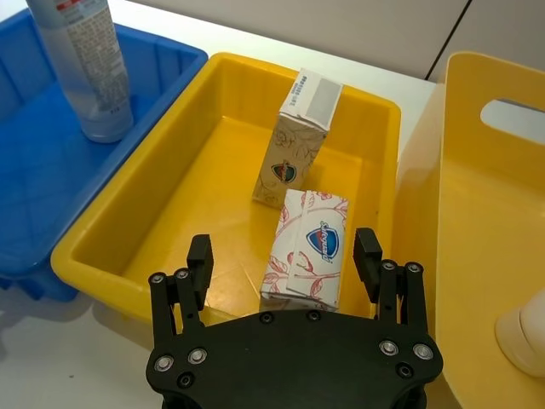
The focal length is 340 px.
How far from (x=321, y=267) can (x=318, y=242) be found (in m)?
0.012

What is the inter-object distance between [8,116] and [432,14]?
48.3 cm

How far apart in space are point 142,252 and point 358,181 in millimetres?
211

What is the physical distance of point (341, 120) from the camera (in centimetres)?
32.7

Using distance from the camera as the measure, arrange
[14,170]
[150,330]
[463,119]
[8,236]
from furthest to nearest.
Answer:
1. [463,119]
2. [14,170]
3. [8,236]
4. [150,330]

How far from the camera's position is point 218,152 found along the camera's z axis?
33.4 centimetres

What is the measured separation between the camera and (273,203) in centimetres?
29.4

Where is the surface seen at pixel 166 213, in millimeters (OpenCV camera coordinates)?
(-91, 9, 281)

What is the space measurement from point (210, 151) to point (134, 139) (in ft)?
0.347

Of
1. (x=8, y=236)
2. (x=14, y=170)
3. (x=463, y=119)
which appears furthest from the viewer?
(x=463, y=119)

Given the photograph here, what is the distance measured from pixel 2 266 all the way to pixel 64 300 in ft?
0.216

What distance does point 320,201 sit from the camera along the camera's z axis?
174mm

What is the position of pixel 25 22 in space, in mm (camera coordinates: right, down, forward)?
(-232, -168, 309)

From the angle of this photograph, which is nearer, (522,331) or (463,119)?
(522,331)

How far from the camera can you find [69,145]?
310 millimetres

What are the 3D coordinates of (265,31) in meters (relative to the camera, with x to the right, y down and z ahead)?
(-0.013, -0.247, 0.481)

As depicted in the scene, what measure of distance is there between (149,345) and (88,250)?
78 mm

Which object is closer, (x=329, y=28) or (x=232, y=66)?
(x=232, y=66)

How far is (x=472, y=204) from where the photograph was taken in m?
0.338

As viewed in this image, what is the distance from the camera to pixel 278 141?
238 millimetres

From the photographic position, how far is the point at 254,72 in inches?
12.37

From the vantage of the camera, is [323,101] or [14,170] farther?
[14,170]

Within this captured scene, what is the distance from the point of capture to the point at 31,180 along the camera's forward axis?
11.14 inches
